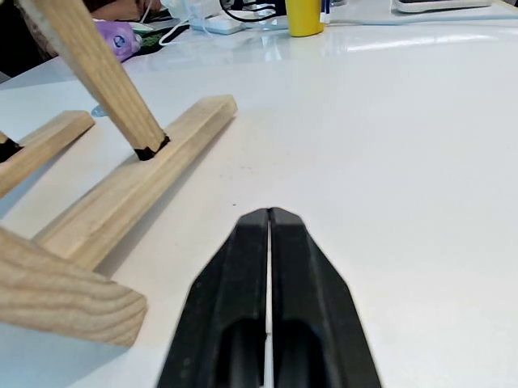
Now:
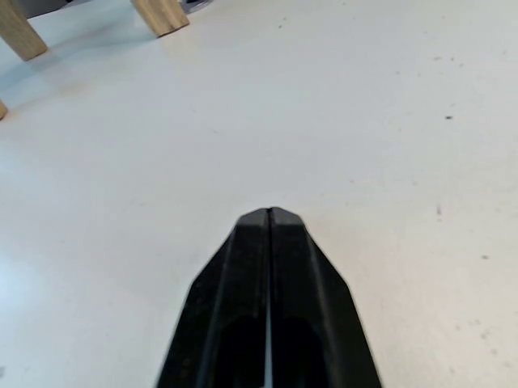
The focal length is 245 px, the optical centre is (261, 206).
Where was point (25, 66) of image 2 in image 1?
out of view
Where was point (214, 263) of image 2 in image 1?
on the gripper
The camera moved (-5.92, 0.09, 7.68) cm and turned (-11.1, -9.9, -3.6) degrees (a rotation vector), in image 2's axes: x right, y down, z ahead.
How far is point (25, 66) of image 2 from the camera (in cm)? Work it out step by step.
In image 1: out of view, so can't triangulate
Depth ≈ 34.6 cm
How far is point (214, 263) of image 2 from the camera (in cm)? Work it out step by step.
In image 1: it moves with the camera, so can't triangulate
Depth ≈ 6.8 cm
